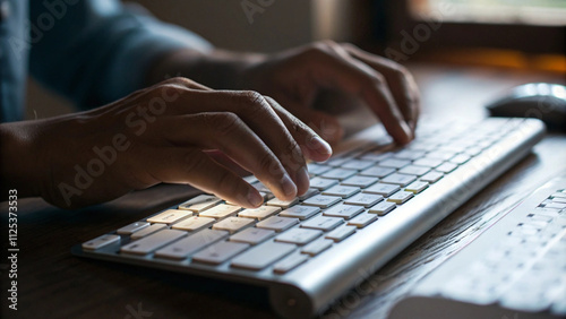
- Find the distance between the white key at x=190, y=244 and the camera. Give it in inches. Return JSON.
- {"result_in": 17.3}
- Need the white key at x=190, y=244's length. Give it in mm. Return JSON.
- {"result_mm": 32}
